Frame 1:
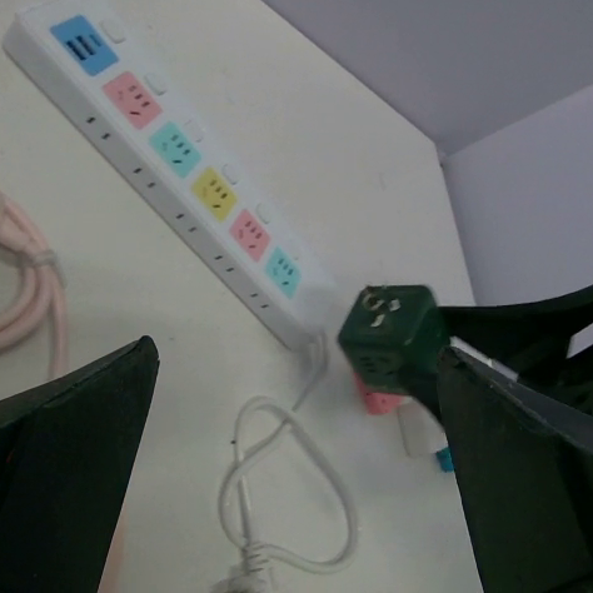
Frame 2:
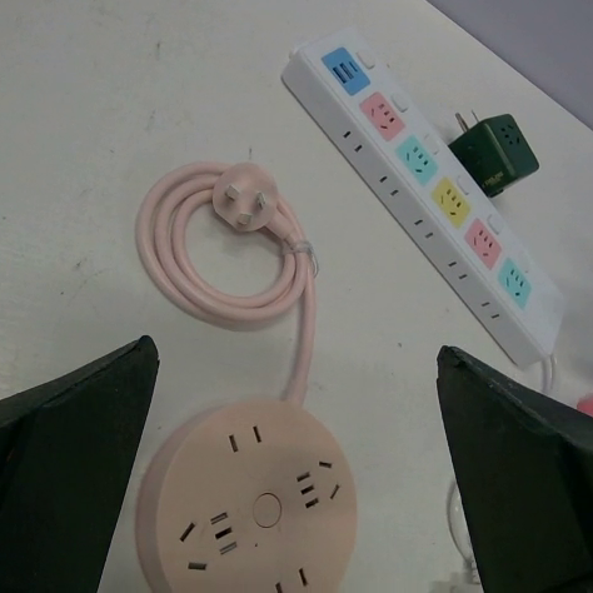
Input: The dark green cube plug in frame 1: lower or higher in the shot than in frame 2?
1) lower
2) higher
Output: 1
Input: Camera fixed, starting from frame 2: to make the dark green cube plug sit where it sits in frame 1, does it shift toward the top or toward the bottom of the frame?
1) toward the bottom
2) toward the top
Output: 1
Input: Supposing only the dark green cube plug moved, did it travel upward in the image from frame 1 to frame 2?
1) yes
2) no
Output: 1
